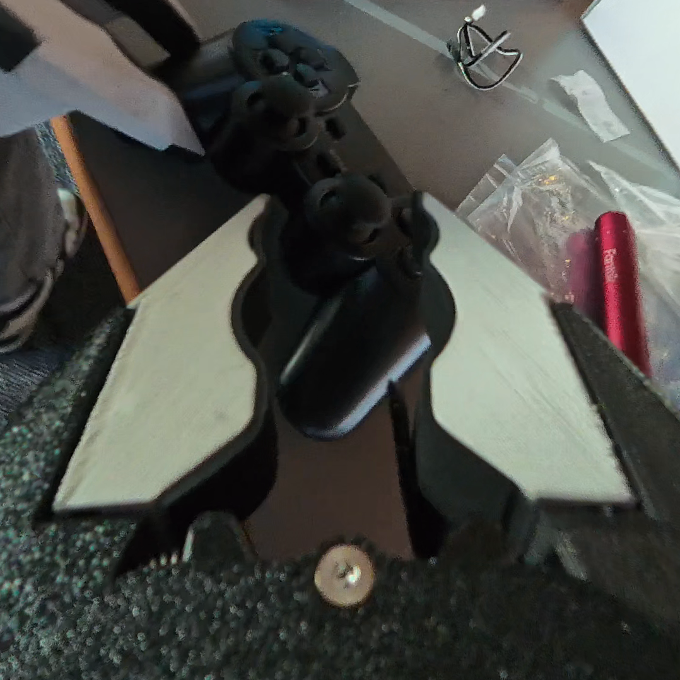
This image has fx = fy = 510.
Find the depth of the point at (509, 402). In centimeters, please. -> 7.7
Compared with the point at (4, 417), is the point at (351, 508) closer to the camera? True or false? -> true
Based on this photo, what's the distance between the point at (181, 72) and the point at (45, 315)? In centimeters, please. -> 78.6
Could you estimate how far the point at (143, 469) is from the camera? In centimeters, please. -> 7.0
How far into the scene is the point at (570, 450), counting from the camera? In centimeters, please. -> 7.1
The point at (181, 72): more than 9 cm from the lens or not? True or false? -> true
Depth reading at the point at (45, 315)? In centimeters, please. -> 83.8
